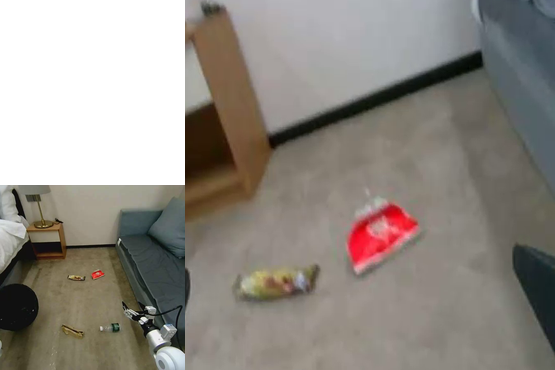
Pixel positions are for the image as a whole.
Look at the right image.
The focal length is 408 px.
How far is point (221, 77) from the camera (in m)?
1.303
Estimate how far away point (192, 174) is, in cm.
154.9
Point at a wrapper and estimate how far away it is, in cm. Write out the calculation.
Position in the image: (277, 282)
Opposite edges: (276, 269), (279, 299)
Apparent size = sqrt((279 - 276)^2 + (299 - 269)^2) = 30 px
Actual size ≈ 6.5 cm
Depth = focal length * actual size / apparent size = 408 * 6.5 / 30 = 88.4 cm
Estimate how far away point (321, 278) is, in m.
0.902
